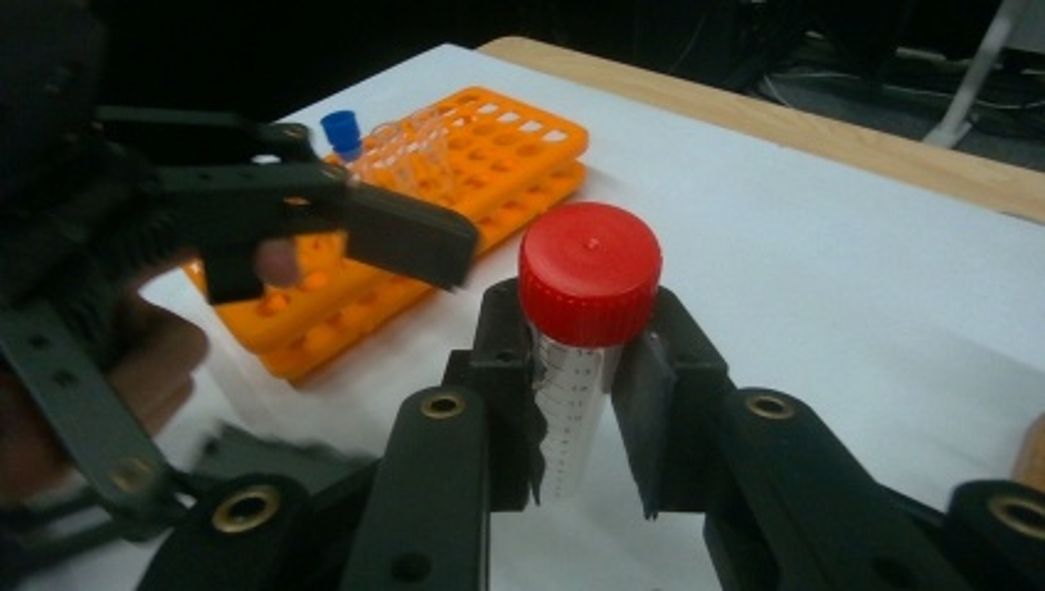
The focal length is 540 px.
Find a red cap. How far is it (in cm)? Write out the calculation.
Pixel: (590, 252)
Edge pixels: (589, 203), (589, 345)
Size in pixels = 345 - 203 = 142 px
Physical size ~ 2.1 cm
Distance = focal length * physical size / size in pixels = 540 * 2.1 / 142 = 8.0 cm
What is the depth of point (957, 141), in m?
1.418
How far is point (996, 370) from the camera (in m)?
0.249
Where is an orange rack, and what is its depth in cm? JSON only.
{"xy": [506, 151], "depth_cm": 34.2}
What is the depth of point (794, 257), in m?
0.316
